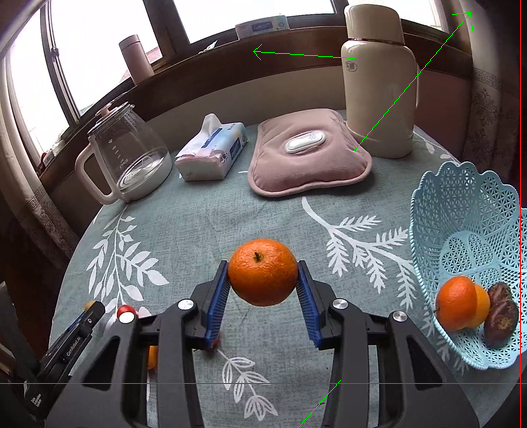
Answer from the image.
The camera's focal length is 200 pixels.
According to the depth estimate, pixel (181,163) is 13 in from the camera.
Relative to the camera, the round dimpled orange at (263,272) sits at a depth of 4 in.
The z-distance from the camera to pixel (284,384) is 5 in.
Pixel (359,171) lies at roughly 9 in from the camera.
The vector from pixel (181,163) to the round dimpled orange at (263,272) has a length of 11 in.
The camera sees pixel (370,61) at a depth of 7 in.
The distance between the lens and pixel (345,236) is 8 in.
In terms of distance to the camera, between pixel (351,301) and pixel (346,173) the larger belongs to pixel (346,173).
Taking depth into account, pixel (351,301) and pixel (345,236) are 3 in apart.
